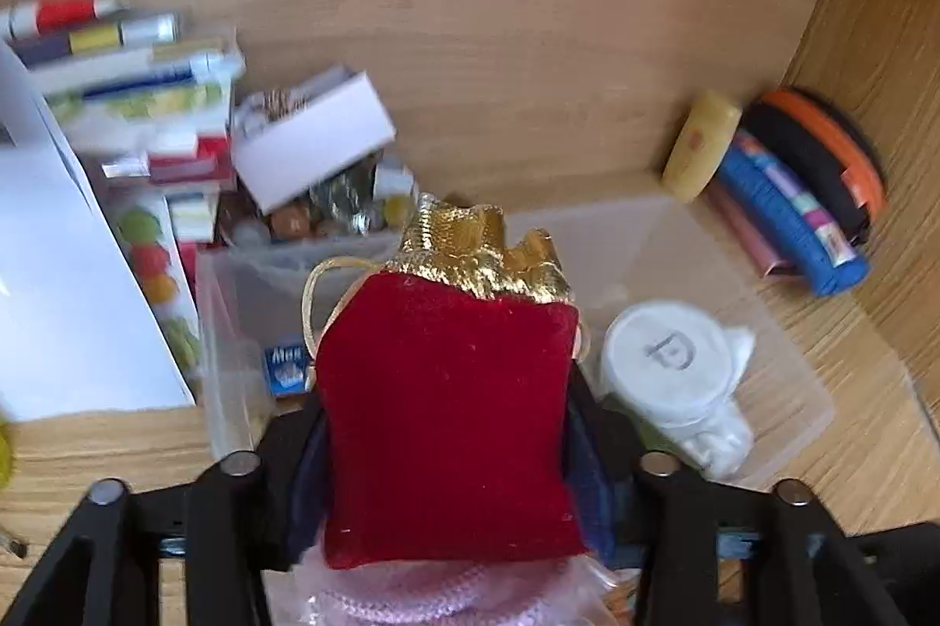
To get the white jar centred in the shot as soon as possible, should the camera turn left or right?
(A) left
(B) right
B
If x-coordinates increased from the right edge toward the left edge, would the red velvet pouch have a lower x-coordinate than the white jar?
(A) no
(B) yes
A
